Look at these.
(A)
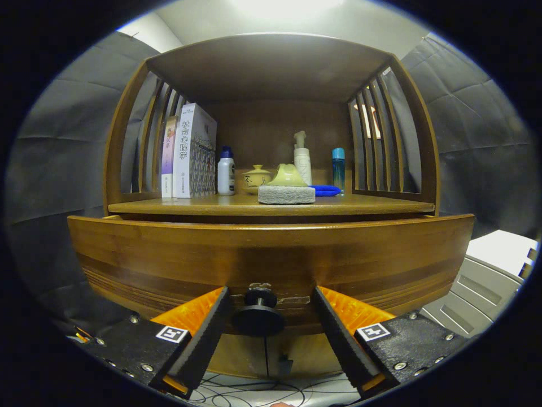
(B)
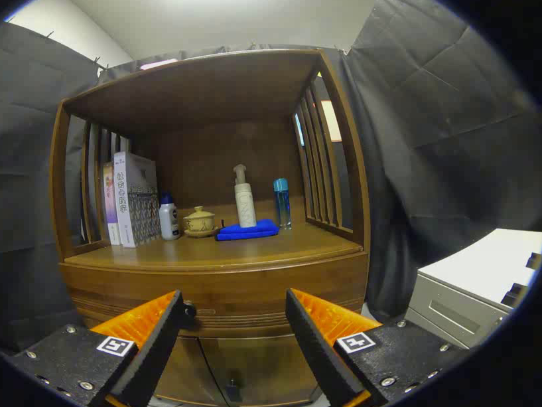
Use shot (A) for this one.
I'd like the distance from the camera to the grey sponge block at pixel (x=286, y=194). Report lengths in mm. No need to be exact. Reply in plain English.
The distance between the lens and the grey sponge block at pixel (x=286, y=194) is 213 millimeters.
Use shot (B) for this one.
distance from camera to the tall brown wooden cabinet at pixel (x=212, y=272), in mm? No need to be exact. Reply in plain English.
Seen from the camera, the tall brown wooden cabinet at pixel (x=212, y=272) lies at a depth of 269 millimeters.
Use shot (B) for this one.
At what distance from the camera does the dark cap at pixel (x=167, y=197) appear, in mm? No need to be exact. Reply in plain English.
Relative to the camera, the dark cap at pixel (x=167, y=197) sits at a depth of 476 millimeters.
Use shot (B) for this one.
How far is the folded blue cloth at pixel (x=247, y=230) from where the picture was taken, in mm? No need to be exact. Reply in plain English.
The camera is separated from the folded blue cloth at pixel (x=247, y=230) by 454 millimeters.
